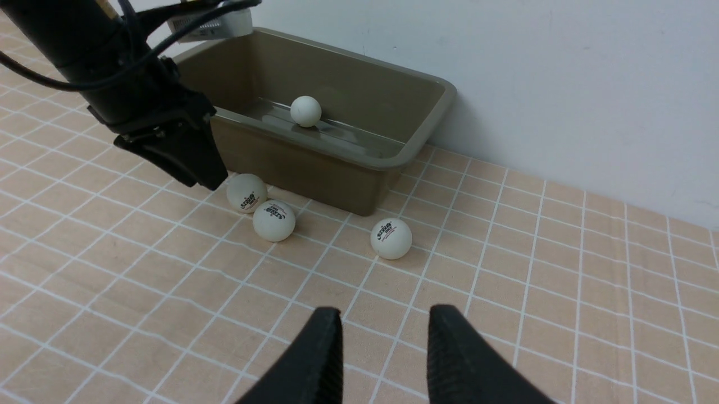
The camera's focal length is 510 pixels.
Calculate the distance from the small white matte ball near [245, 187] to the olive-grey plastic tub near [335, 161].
9.4cm
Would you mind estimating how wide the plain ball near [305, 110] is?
3.9cm
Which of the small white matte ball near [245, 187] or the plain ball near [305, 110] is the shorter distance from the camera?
The small white matte ball
